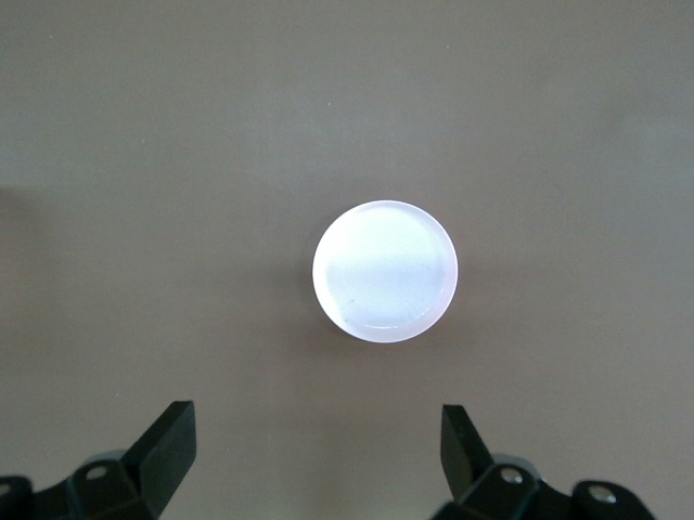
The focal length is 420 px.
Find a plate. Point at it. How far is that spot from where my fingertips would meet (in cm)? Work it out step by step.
Where the fingertips would meet: pixel (322, 414), depth ≈ 16.4 cm
Plate: pixel (384, 260), depth ≈ 54.7 cm
Ahead = object depth - fingertip depth = 54.7 - 16.4 = 38.3 cm
Right of the fingertips ≈ 5.6 cm
Down from the fingertips ≈ -6.1 cm
Straight-line distance = √(ahead² + right² + down²) = √(38.3² + 5.6² + (-6.1)²) = 39.2 cm
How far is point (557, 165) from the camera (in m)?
0.530
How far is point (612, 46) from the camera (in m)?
0.507
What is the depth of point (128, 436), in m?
0.594
